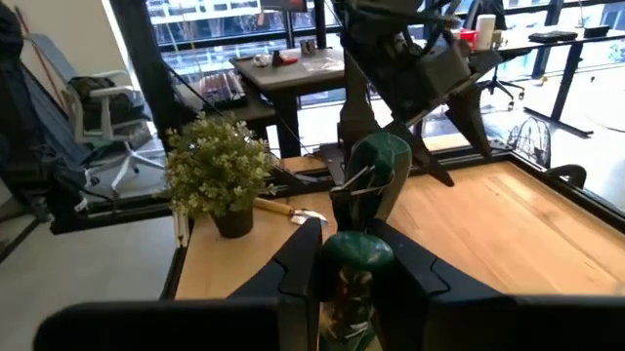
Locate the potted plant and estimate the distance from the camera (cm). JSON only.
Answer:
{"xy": [217, 174], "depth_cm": 47.9}

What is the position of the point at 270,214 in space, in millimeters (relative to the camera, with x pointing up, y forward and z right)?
(-79, 643, -98)

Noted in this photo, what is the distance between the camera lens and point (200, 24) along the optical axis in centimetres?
328.7

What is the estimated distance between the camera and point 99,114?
2.223 metres

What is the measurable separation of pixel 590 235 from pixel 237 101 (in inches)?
38.14

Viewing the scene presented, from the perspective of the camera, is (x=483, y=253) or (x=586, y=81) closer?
(x=483, y=253)

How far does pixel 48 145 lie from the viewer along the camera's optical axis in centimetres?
59.6

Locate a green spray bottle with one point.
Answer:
(363, 210)

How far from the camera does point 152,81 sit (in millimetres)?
524

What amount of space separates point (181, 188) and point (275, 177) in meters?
0.227

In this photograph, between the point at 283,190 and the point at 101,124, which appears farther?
the point at 101,124

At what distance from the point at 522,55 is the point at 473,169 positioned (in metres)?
2.408

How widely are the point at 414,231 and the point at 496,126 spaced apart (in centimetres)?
296.5

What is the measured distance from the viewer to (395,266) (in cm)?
7.4

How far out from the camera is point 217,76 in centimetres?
134.9

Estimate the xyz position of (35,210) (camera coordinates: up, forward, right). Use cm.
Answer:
(-25.9, 231.1, -210.2)

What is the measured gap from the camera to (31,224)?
7.134 ft

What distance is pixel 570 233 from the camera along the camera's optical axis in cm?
52.8

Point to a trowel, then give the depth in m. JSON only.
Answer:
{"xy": [290, 210], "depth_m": 0.634}

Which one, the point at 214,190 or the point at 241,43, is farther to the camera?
the point at 241,43
